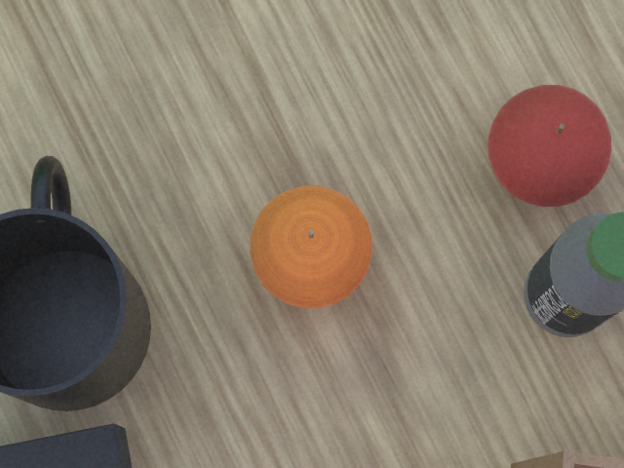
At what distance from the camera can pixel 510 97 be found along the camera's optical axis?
0.822 meters

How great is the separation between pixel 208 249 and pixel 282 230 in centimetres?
7.2

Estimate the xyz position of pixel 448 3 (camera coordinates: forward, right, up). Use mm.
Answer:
(833, 78, 133)

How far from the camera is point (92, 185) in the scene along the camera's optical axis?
813 mm

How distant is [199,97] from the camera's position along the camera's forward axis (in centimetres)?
82.3

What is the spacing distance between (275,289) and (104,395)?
108mm

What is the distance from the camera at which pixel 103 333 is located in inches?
31.22

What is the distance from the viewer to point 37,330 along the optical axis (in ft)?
2.604

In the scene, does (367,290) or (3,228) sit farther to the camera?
(367,290)

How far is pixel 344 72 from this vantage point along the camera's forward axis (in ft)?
2.707

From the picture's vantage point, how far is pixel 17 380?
31.04 inches

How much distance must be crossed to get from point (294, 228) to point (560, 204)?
14.6 centimetres

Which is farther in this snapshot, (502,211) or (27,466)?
(502,211)

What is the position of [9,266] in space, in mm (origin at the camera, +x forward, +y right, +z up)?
(782, -164, -18)

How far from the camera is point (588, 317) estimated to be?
71.6 cm

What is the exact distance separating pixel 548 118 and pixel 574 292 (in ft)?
0.366

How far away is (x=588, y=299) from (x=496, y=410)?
0.125 m

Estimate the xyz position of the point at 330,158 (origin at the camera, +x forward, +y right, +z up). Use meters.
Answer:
(0.816, 0.010, 0.043)

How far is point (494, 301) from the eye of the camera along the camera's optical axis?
0.800 meters

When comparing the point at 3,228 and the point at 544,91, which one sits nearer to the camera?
the point at 3,228

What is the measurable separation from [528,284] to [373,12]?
0.182 meters
